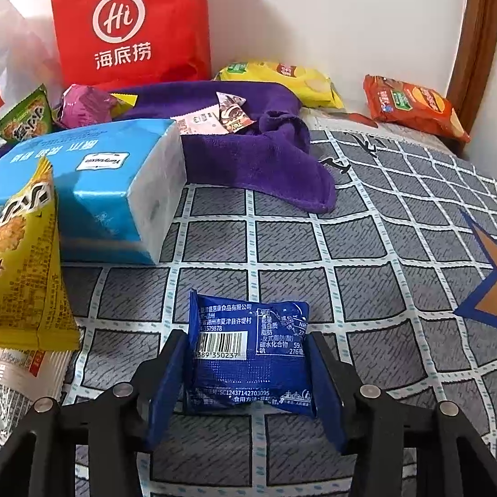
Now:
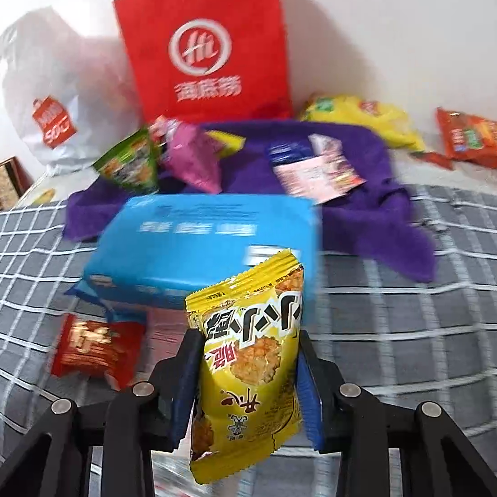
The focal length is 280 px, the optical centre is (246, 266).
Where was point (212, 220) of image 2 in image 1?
[65, 143]
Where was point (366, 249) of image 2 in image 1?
[243, 178]
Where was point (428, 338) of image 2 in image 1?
[313, 269]
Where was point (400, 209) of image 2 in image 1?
[285, 134]
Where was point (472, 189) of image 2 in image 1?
[390, 139]
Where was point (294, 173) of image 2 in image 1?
[184, 120]
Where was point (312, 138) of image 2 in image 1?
[217, 94]
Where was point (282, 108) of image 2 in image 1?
[192, 71]
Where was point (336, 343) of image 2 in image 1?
[186, 270]
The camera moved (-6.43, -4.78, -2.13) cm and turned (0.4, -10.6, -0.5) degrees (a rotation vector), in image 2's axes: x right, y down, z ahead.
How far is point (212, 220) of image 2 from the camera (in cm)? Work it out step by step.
Match in image 1: (65, 143)
Lens distortion: too large to triangulate
Depth ≈ 17.8 cm
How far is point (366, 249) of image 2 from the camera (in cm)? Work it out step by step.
Match in image 1: (243, 178)
Lens distortion: too large to triangulate
Depth ≈ 21.2 cm
